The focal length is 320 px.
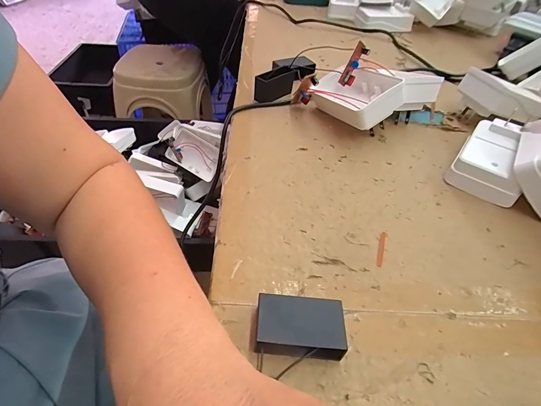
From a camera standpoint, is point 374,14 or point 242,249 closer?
point 242,249

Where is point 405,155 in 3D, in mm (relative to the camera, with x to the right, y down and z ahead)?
(129, -46, 323)

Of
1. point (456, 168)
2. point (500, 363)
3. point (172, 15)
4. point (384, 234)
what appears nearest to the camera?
point (500, 363)

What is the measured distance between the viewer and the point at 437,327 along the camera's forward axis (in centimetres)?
20.4

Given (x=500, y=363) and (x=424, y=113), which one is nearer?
(x=500, y=363)

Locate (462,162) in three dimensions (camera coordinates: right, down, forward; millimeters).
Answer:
(163, -35, 288)

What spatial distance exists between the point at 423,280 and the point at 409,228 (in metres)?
0.05

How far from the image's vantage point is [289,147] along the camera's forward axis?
31.8cm

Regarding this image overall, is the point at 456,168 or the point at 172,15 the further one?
the point at 172,15

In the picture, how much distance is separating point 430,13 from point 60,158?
61.6 cm

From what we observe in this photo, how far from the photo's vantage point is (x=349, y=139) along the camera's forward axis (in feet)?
1.10

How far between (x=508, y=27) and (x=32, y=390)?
0.74m

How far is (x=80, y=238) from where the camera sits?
0.642ft

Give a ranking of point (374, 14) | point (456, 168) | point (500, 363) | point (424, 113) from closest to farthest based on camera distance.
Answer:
point (500, 363), point (456, 168), point (424, 113), point (374, 14)

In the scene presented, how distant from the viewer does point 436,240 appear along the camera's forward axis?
252 mm

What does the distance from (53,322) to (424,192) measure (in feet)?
1.15

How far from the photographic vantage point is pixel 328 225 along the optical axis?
0.833ft

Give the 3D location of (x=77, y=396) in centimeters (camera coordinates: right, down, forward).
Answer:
(-17.5, 17.4, 28.3)

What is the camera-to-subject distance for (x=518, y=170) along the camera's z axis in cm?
26.3

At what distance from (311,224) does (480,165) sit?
0.507 feet

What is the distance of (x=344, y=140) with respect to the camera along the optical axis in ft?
1.10

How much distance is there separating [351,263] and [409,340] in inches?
2.27

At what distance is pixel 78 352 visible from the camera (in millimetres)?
296
